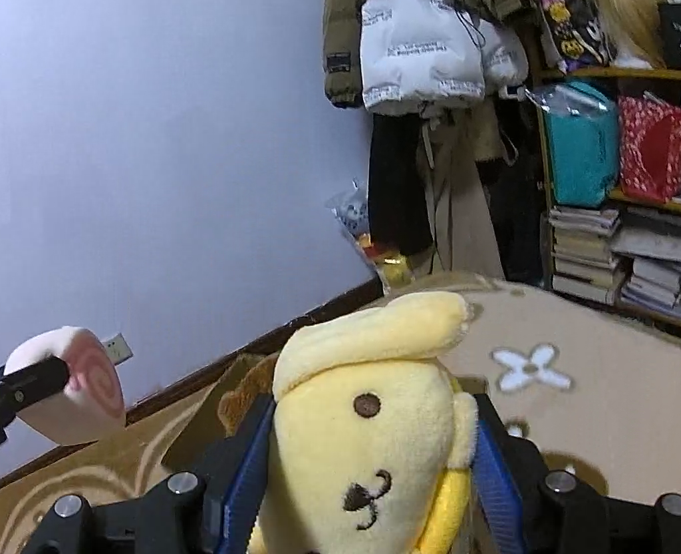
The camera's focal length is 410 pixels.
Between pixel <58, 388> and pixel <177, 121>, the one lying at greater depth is pixel <177, 121>.
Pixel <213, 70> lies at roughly 109.5 cm from the camera.
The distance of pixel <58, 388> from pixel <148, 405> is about 123.3 cm.
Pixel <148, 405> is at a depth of 124.3 cm.
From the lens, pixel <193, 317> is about 127.0 cm away.
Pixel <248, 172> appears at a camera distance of 123.7 cm.
